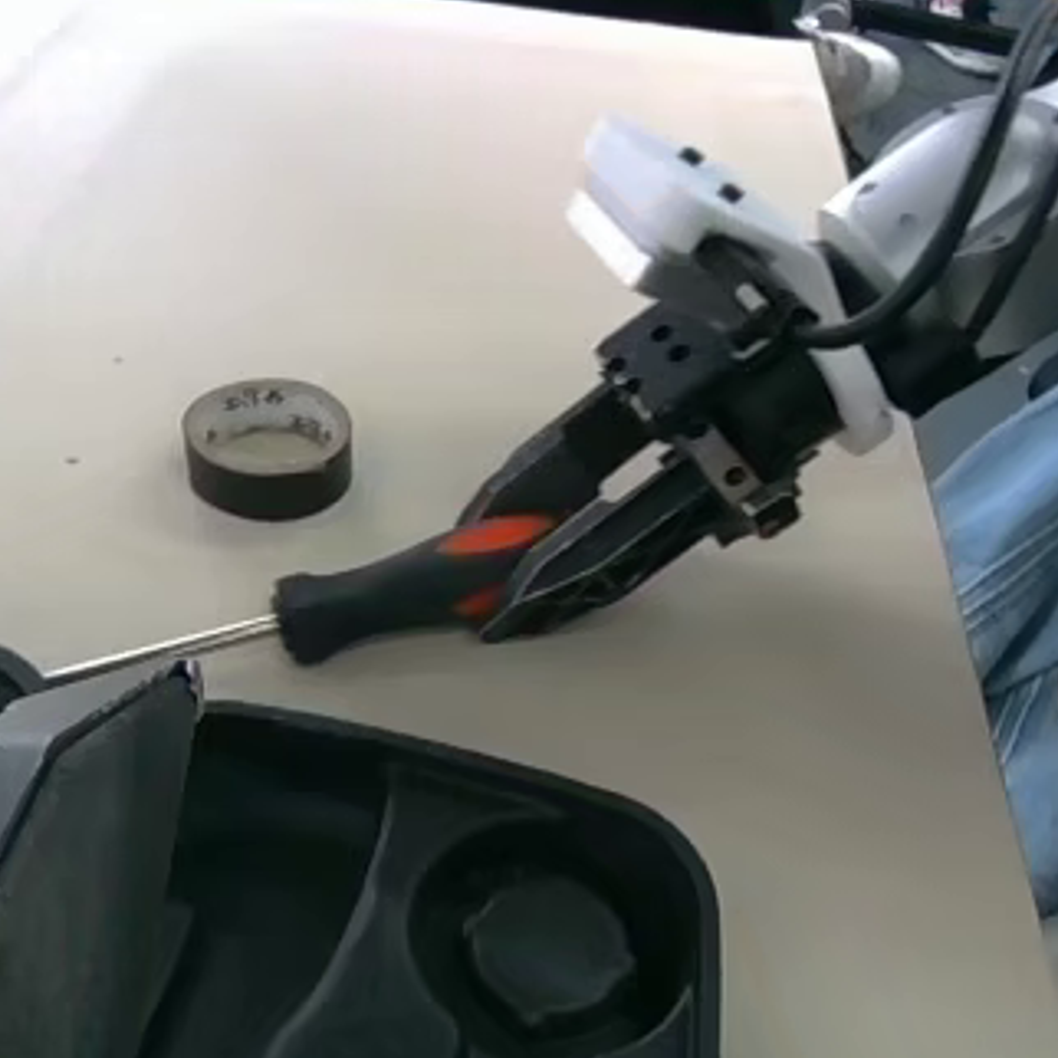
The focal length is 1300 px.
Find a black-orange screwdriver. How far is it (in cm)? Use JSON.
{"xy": [448, 583], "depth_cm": 34.7}
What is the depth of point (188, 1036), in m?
0.24
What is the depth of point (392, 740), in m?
0.29
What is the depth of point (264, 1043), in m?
0.24
